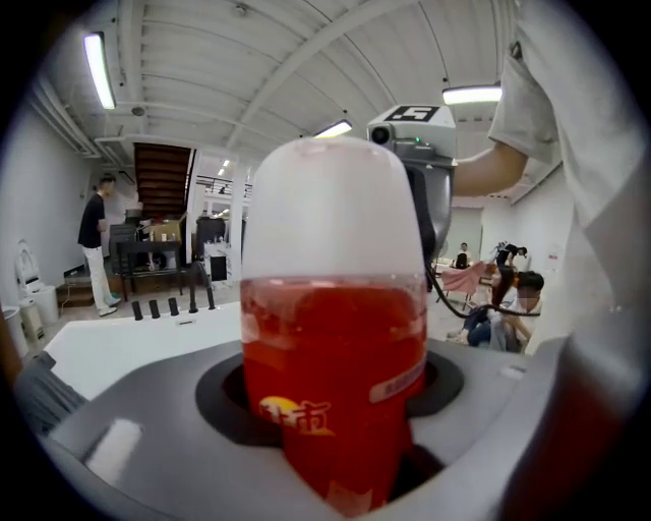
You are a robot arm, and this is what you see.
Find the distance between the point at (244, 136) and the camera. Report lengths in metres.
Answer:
2.266
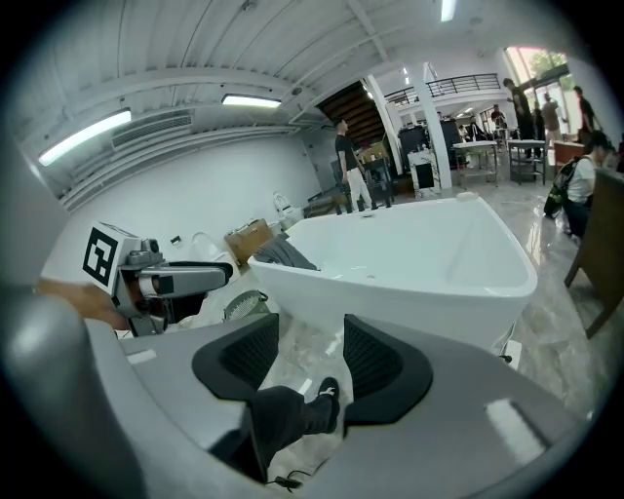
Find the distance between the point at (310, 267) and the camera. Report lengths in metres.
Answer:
1.313
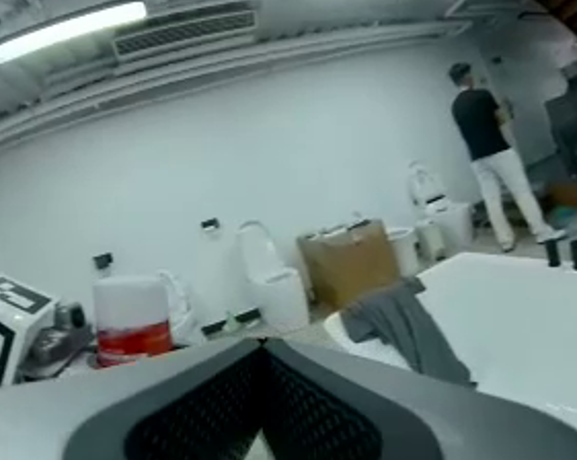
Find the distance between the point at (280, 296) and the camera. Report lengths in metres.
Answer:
2.510
